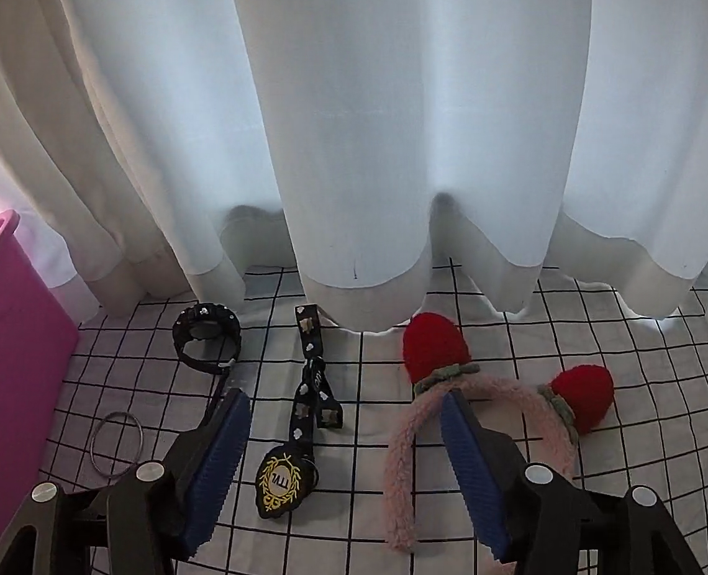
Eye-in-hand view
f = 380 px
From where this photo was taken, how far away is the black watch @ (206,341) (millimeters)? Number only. 379
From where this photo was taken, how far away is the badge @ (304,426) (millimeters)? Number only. 303
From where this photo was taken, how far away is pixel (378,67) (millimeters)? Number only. 191
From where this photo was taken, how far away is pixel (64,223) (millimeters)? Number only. 310
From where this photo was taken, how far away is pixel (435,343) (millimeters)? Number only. 309
